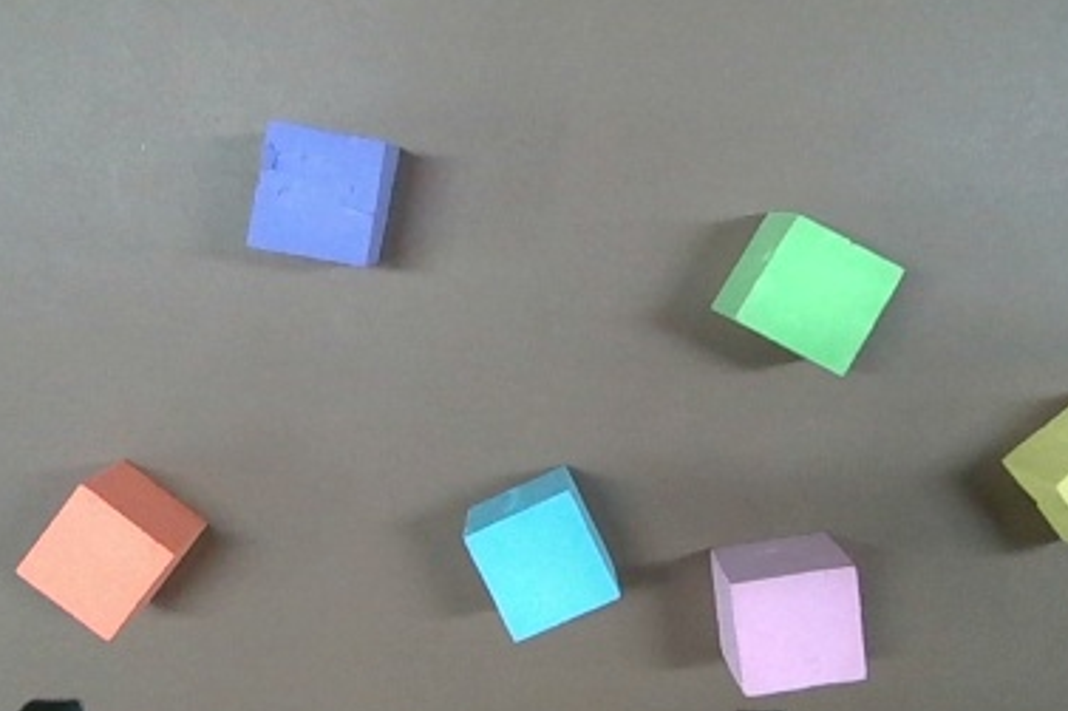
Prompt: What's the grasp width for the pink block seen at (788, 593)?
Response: 0.069 metres.

